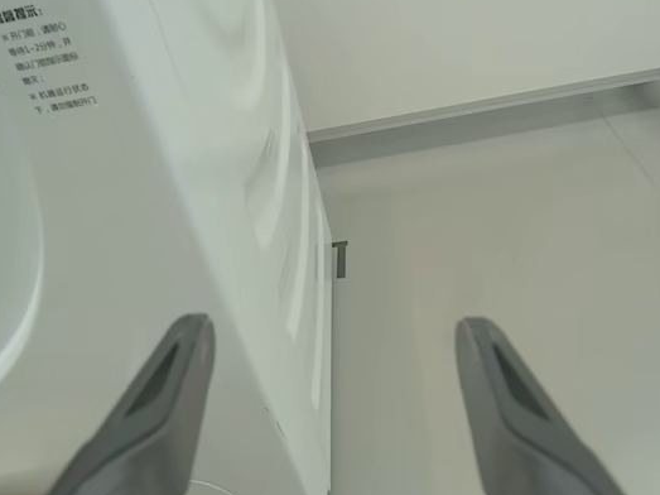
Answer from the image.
<question>Which object lies further away from the lens, the spot at (309, 128) or the spot at (259, 405)? Return JSON.</question>
<answer>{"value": "spot at (309, 128)"}</answer>
<question>delta depth the spot at (613, 68) vs the spot at (279, 373) in centimetres? Return JSON.</question>
<answer>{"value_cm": 55.3}</answer>
<question>Depth to the spot at (427, 46), please. (in centimetres) Return JSON.</question>
<answer>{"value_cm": 97.4}</answer>
<question>In this picture, how far from the camera is the spot at (187, 387) in centimetres? Return JSON.</question>
<answer>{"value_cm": 9.2}</answer>
<question>Looking at this photo, what's the depth of the spot at (269, 155) in centimetres? Return JSON.</question>
<answer>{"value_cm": 53.9}</answer>
<question>What is the Euclidean distance between the spot at (259, 405) and the spot at (187, 387) in centimetres? Return JSON.</question>
<answer>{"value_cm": 33.9}</answer>
